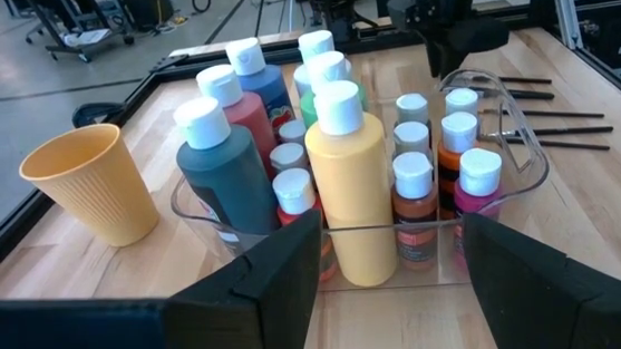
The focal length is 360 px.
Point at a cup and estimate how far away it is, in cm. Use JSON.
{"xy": [80, 166], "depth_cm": 29.7}
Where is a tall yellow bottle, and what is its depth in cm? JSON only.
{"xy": [346, 136], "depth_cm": 21.1}
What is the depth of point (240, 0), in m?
3.953
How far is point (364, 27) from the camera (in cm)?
72.7
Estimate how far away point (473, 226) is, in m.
0.098
